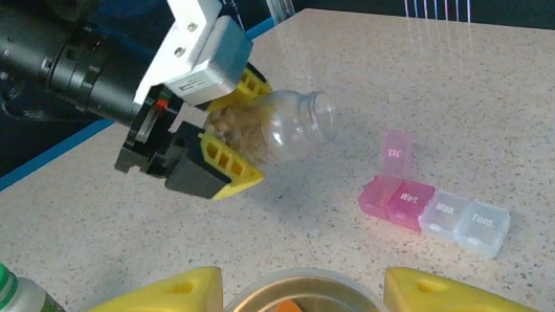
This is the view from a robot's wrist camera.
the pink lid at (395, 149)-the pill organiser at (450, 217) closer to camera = The pill organiser.
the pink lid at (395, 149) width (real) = 1.1 in.
